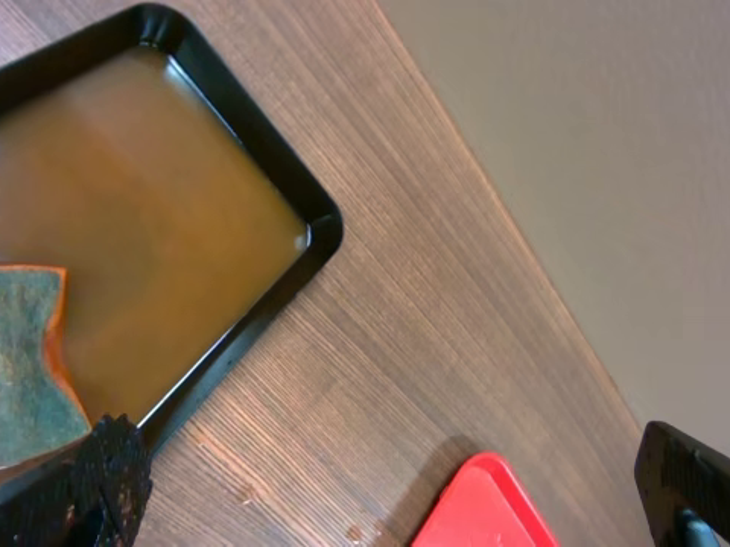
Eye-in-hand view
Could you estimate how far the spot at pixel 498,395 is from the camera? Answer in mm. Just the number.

483

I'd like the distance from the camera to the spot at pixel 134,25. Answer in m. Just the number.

0.299

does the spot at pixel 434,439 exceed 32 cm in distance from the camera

Yes

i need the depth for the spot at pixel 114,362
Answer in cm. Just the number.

28.6

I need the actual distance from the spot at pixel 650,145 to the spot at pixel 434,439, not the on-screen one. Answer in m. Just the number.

0.310

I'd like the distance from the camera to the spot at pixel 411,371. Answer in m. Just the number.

0.421

